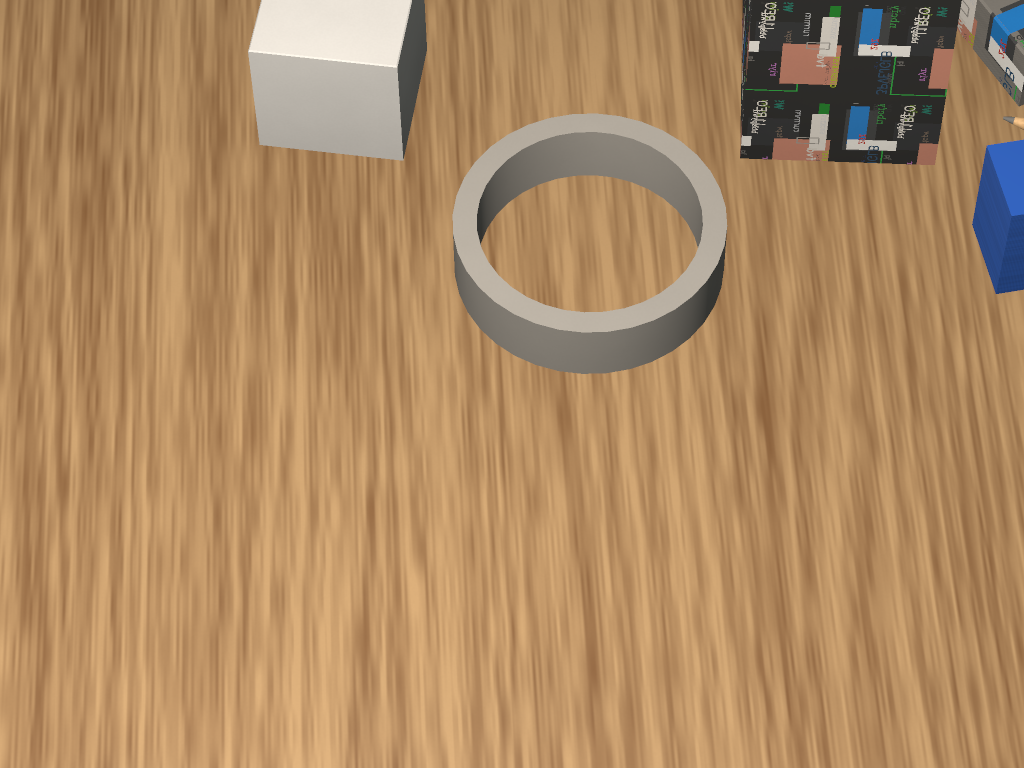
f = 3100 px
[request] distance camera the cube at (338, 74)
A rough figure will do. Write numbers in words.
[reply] Forty-one inches.
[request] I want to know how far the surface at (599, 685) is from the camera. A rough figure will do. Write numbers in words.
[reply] Thirty-eight inches.
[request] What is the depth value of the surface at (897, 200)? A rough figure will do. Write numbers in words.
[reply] Forty-two inches.
